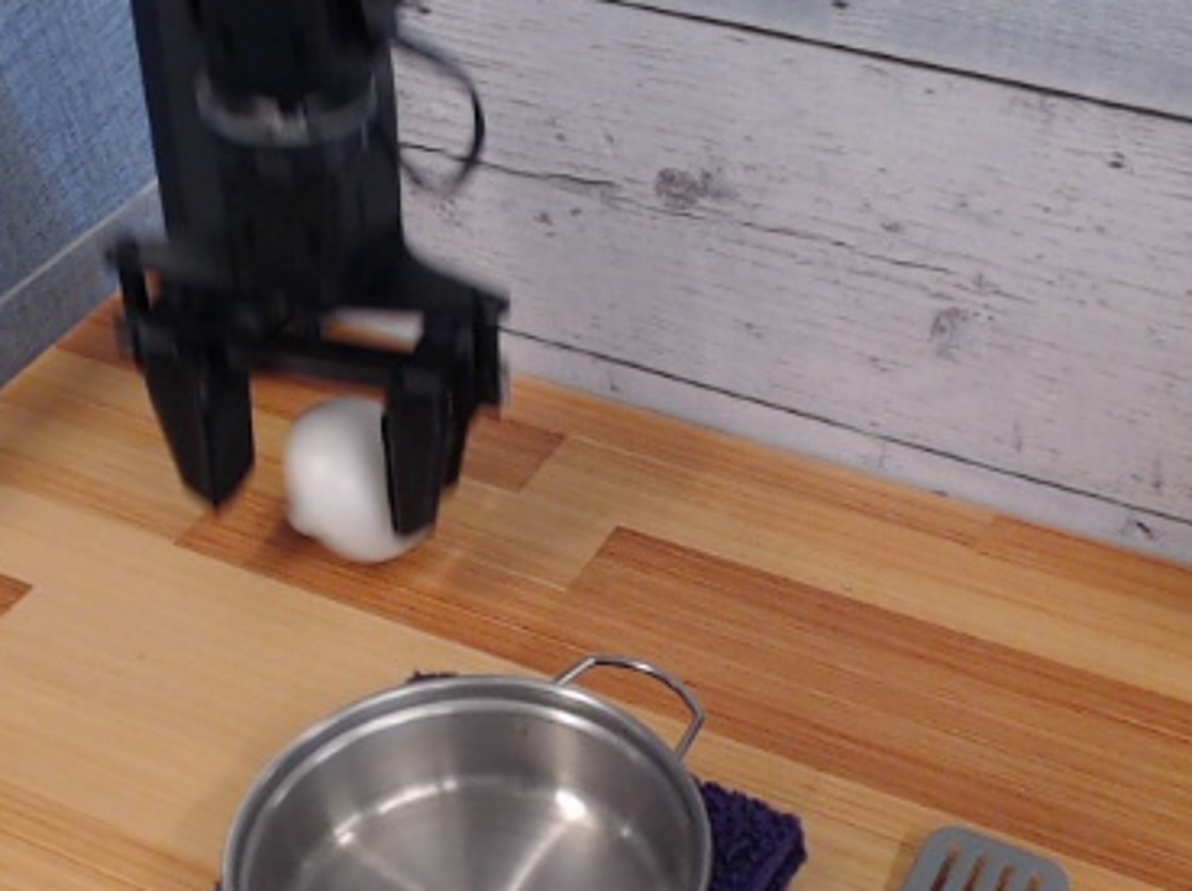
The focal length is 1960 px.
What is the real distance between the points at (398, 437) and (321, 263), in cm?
4.7
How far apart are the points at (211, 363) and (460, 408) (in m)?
0.066
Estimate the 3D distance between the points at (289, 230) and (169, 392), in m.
0.060
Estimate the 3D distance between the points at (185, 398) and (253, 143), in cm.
8.0
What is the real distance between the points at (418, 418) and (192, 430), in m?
0.063
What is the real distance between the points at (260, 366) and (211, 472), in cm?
3.5
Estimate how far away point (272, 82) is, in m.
0.430
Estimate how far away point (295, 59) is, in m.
0.425
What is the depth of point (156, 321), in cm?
48.3
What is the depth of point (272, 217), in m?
0.452
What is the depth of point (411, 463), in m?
0.484
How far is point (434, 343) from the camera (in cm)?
47.1
